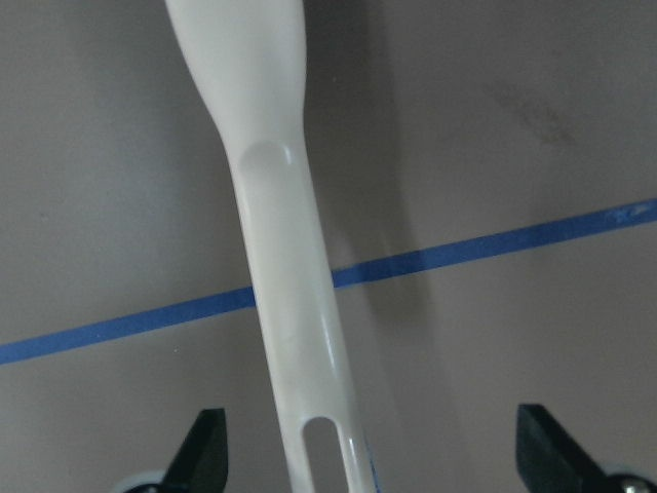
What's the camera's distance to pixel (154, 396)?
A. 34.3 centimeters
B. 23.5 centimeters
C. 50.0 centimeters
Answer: B
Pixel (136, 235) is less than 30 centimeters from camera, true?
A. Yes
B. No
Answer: A
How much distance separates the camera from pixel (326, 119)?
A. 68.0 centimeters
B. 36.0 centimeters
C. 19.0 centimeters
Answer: C
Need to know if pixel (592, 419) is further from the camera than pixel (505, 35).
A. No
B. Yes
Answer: B
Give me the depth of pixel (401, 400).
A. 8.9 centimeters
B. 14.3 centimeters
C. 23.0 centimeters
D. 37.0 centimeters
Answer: C
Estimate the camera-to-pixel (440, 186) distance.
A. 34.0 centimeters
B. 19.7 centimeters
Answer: B
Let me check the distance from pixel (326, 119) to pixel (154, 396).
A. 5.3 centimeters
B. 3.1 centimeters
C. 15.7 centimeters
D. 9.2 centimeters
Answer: C
